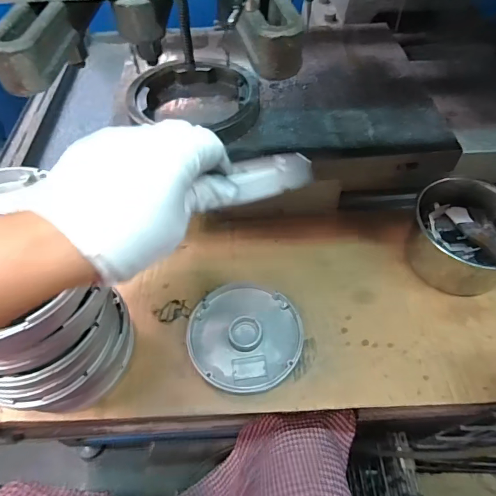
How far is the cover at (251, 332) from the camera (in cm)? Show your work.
Edge pixels: (185, 339), (304, 339)
True size ≈ 14.9 cm
Size in the image = 304 − 185 = 119 px
Focal length ≈ 400 px
Distance from the camera = focal length × true size / size in the image = 400 × 14.9 / 119 = 50.1 cm
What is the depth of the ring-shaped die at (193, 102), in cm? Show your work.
Edge pixels: (132, 82), (260, 112)
True size ≈ 17.2 cm
Size in the image = √((260 − 132)² + (112 − 82)²) = 131 px
Distance from the camera = focal length × true size / size in the image = 400 × 17.2 / 131 = 52.5 cm
